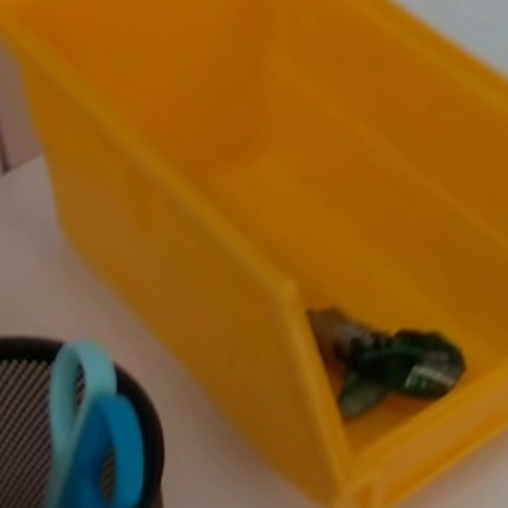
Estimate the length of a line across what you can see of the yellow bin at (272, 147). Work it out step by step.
True size ≈ 16.2 cm
Opposite edges: (139, 313), (446, 41)
Apparent size = sqrt((446 - 139)^2 + (313 - 41)^2) = 410 px
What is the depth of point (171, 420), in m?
0.373
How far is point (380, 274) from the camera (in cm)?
43.8
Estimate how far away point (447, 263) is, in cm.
41.0
